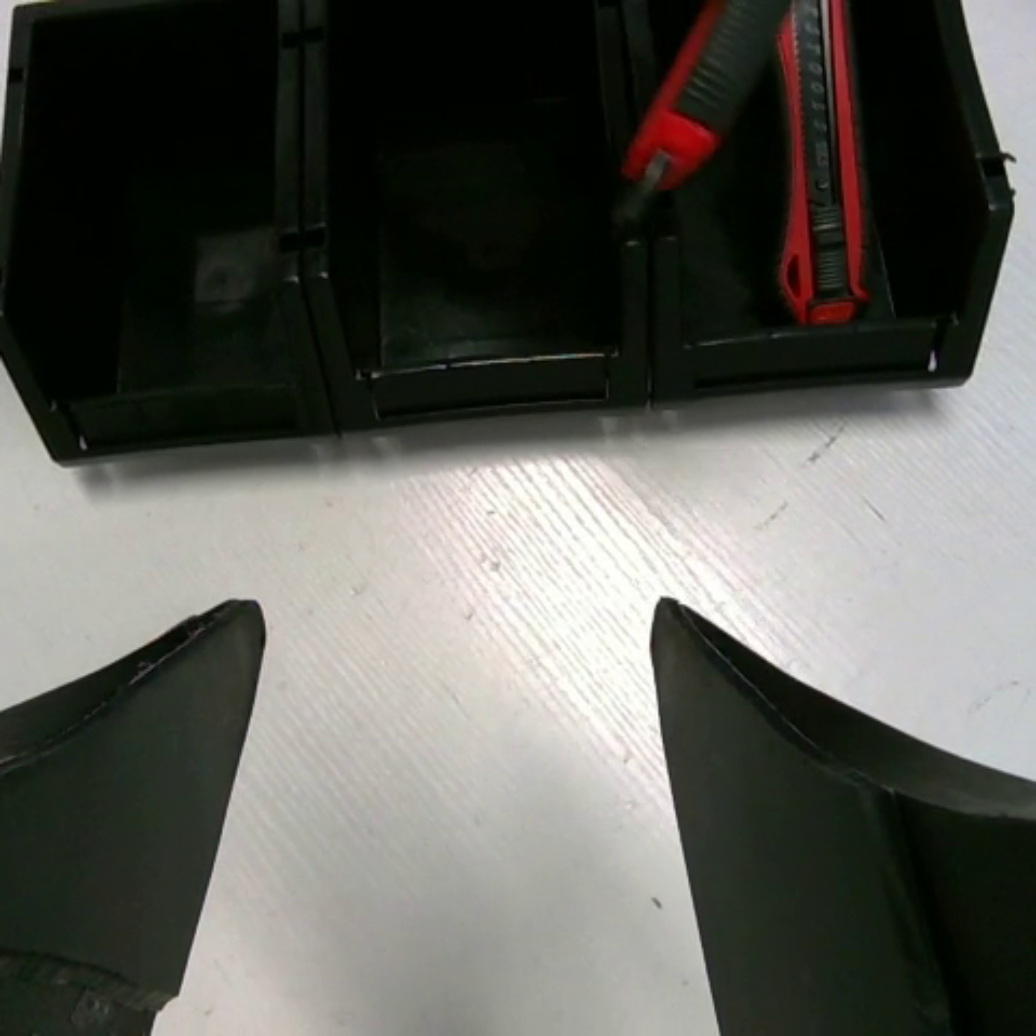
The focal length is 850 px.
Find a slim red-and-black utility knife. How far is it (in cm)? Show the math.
Location: (827, 214)
Endpoints: (792, 162), (861, 161)
Apparent span = sqrt((861 - 792)**2 + (162 - 161)**2) = 69 px
Real span ~ 2.6 cm
Distance = focal length * real span / apparent span = 850 * 2.6 / 69 = 32.0 cm
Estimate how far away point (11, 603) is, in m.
0.362
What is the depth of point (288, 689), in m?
0.342
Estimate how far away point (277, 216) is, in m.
0.303
